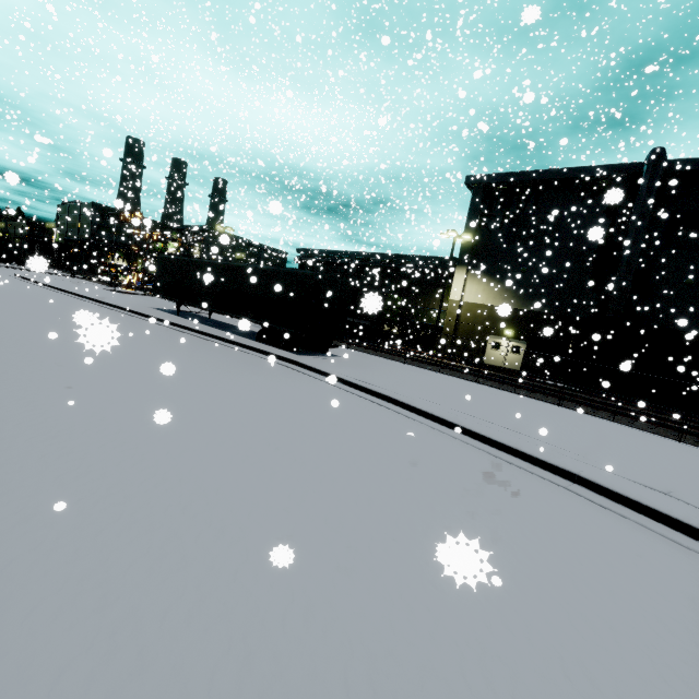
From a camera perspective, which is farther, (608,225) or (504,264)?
(504,264)

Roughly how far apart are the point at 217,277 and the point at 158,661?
19.0 metres

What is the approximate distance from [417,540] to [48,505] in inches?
159

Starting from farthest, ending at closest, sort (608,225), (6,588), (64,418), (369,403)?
(608,225) > (369,403) > (64,418) > (6,588)

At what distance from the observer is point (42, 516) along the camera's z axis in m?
3.45

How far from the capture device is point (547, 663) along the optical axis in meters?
2.86

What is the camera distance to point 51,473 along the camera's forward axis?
4.17 meters

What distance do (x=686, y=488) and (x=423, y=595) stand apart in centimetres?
710

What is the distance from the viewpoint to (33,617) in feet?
8.14

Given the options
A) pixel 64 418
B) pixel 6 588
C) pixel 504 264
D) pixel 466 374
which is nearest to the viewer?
pixel 6 588

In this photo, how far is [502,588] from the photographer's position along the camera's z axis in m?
3.63

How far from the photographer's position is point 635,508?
6.02m

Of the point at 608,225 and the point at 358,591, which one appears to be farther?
the point at 608,225

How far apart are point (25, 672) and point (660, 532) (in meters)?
7.57

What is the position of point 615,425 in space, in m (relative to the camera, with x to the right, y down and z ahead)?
(10.15, 2.90, 13.34)

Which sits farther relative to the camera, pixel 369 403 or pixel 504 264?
pixel 504 264

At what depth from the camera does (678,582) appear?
4281mm

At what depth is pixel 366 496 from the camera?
4.96 metres

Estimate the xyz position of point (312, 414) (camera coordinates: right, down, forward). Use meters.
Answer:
(-0.86, 1.53, 8.24)

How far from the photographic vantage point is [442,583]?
3.54 metres

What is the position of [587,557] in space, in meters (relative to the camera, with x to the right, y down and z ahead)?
(3.04, 2.66, 4.47)

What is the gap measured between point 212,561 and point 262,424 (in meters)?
3.80

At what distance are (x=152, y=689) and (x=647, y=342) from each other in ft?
101
